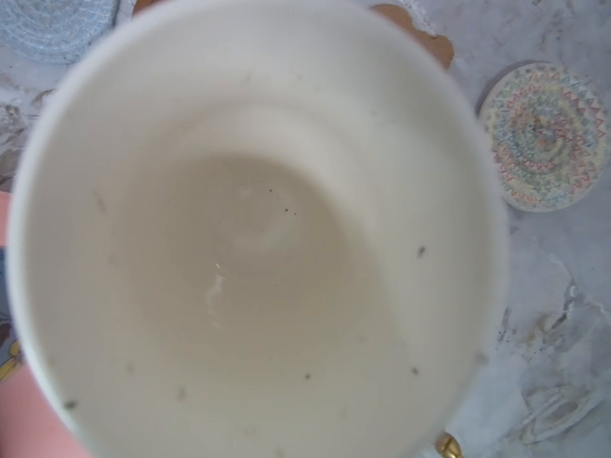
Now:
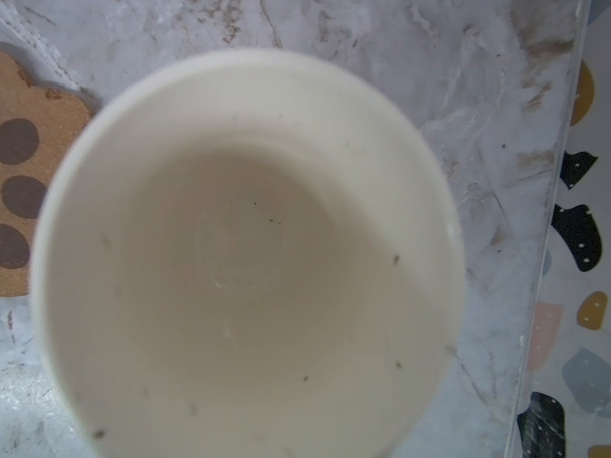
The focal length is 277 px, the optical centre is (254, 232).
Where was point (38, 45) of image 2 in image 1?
[412, 6]
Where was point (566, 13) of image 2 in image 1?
out of view
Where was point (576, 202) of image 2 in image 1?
out of view
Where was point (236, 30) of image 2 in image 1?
out of view
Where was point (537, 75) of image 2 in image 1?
out of view
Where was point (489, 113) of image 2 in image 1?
out of view
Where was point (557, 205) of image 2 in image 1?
out of view
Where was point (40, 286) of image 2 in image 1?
moved
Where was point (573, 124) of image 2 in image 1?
out of view
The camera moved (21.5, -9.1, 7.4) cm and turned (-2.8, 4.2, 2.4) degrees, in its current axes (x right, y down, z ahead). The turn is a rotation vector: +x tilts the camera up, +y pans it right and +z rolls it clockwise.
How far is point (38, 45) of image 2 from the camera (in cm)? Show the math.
Same point in image 1: (412, 6)
Lens distortion: small, but non-square pixels can throw off triangulation
Estimated depth ≈ 14.4 cm
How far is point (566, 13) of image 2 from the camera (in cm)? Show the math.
Same point in image 1: out of view, so can't triangulate
Estimated depth ≈ 17.0 cm
